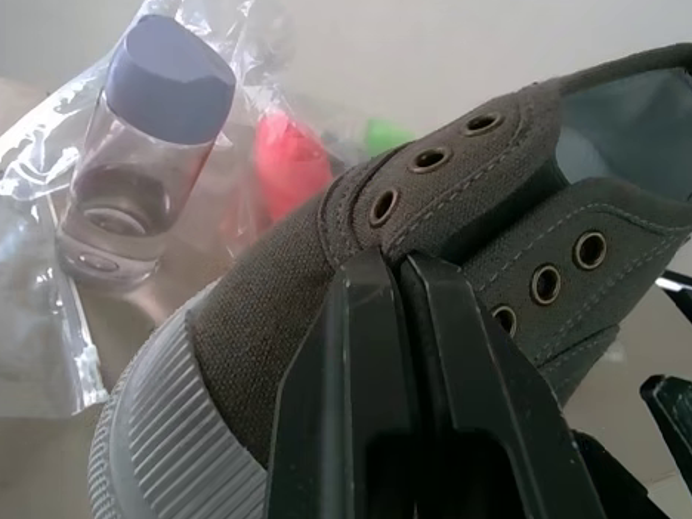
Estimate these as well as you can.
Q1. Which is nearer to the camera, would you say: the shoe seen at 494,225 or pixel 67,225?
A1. the shoe seen at 494,225

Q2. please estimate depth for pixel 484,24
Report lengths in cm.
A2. approx. 63.1 cm

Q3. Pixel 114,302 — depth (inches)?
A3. approx. 13.3 in

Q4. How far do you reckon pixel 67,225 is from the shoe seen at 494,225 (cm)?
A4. approx. 26.4 cm

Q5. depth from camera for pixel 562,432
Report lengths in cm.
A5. approx. 6.3 cm

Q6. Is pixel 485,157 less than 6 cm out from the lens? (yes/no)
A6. no

